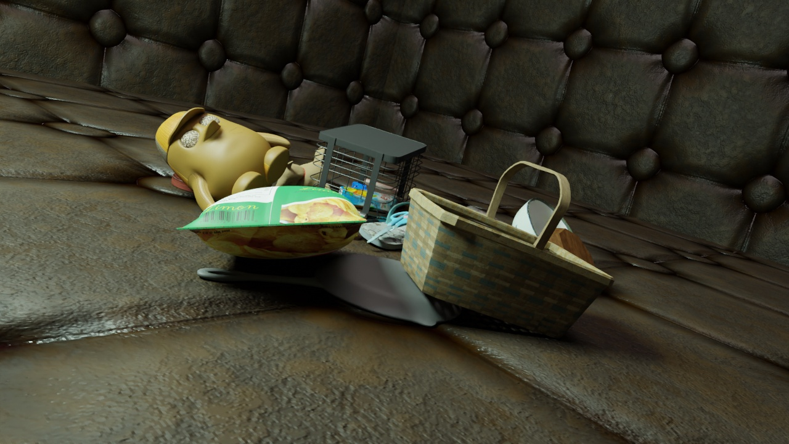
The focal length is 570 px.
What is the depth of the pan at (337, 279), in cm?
70.1
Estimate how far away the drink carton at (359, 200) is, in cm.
123.3
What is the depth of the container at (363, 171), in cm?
112.4
